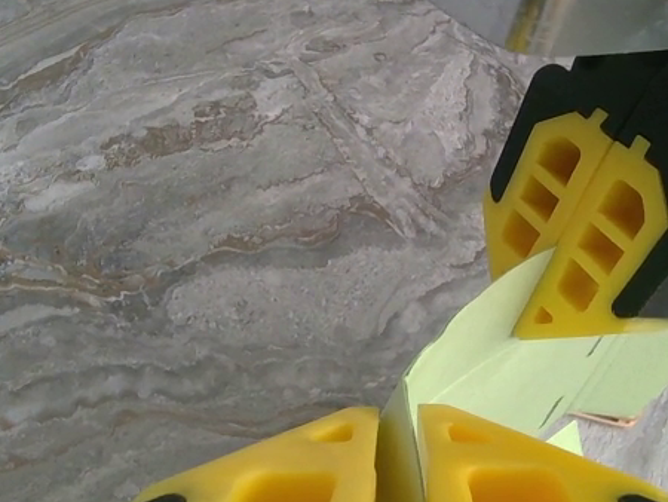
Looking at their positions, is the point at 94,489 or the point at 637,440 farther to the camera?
the point at 637,440

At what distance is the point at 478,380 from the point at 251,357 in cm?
20.6

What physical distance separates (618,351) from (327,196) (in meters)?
0.25

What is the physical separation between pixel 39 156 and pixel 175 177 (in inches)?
3.17

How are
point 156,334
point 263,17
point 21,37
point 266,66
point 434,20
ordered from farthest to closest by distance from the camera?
point 434,20 → point 263,17 → point 266,66 → point 21,37 → point 156,334

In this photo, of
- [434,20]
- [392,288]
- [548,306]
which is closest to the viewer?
[548,306]

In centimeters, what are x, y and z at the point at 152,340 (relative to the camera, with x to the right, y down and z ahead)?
(-9.7, 4.8, 32.9)

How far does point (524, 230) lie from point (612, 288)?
0.101ft

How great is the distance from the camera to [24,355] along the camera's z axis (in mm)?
309

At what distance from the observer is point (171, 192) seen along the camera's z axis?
38.4cm

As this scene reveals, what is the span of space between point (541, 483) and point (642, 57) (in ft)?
0.29

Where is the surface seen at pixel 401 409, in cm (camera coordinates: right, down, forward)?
(1.0, 2.4, 8.8)

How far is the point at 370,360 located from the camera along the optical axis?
35.5 centimetres

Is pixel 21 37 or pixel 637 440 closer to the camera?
pixel 637 440

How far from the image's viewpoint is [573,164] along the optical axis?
13.4 centimetres

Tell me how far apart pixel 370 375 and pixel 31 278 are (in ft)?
0.64

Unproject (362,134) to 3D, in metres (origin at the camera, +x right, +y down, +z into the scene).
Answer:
(0.023, -0.093, 0.460)

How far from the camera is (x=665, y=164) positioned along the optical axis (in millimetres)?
109

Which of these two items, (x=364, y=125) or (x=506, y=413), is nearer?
(x=506, y=413)

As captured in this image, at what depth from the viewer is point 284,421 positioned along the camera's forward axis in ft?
1.06

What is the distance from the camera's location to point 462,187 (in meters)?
0.46

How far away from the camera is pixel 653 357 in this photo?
219mm

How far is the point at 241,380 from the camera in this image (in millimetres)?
329
